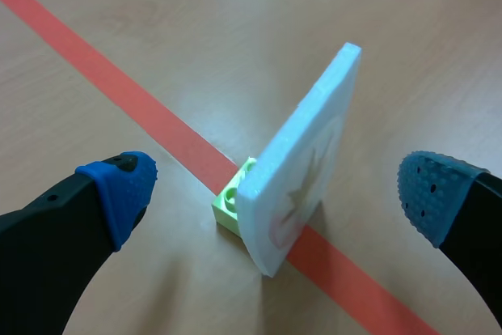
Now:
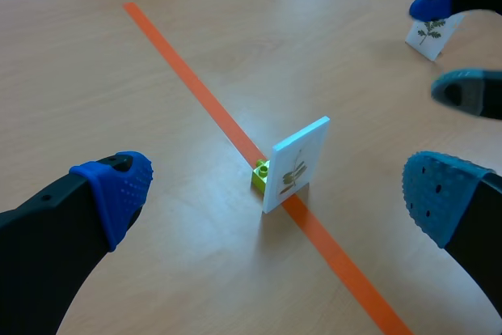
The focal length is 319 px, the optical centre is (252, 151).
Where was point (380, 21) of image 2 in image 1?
out of view
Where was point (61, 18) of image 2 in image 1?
out of view
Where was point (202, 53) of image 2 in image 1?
[99, 8]
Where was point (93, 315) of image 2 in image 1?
out of view
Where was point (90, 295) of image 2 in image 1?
out of view
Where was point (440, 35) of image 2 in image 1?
out of view
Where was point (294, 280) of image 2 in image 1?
out of view
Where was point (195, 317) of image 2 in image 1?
out of view
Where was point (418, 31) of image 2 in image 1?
out of view
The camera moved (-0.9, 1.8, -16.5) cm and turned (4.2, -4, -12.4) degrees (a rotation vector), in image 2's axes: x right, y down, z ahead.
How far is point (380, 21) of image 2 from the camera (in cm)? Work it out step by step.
Same point in image 1: out of view, so can't triangulate
Depth by eye ≈ 49.1 cm
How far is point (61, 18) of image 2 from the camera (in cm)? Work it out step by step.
Same point in image 1: out of view, so can't triangulate
Depth by eye ≈ 43.2 cm
